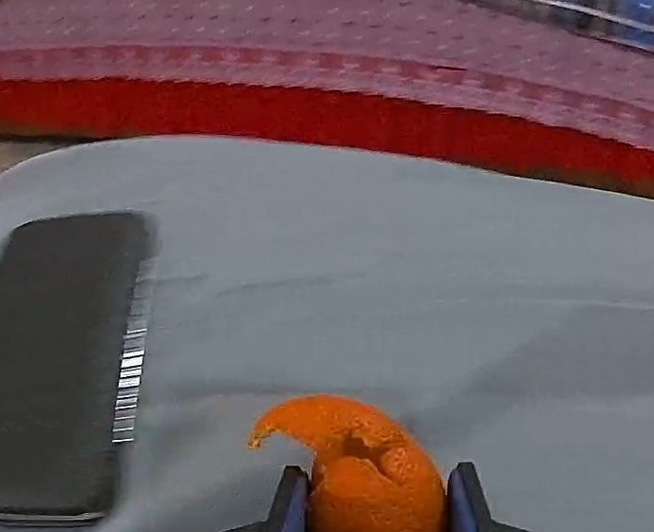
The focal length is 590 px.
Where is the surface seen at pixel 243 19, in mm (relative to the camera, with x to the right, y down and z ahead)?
(-161, -464, 1027)

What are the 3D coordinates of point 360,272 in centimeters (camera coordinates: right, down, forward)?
(1.5, 0.3, 27.0)

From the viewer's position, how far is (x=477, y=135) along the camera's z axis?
42.64 inches

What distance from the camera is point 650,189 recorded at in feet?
3.487

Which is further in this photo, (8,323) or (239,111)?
(239,111)

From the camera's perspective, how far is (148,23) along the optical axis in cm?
105.0

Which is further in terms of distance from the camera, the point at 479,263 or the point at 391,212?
the point at 391,212

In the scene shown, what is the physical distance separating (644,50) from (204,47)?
0.814 metres

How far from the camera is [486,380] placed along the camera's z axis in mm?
223

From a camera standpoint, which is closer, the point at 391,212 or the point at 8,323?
the point at 8,323

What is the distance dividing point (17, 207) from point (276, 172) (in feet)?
0.500

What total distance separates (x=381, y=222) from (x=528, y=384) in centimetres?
11.4

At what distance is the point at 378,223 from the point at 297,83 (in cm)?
86.3

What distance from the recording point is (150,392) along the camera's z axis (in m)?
0.221

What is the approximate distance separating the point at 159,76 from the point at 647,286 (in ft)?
3.503

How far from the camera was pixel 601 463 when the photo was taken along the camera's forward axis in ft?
0.663

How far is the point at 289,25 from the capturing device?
102.0cm

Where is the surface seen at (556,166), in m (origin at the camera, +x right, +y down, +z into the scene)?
(0.446, -0.205, 1.086)

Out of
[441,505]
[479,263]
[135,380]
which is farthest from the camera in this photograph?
[479,263]

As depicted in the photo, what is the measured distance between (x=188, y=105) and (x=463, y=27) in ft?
1.839

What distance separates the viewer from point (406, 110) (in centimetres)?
108.5

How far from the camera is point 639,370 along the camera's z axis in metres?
0.232

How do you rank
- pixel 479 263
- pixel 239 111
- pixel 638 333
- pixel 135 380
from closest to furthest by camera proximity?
pixel 135 380 → pixel 638 333 → pixel 479 263 → pixel 239 111
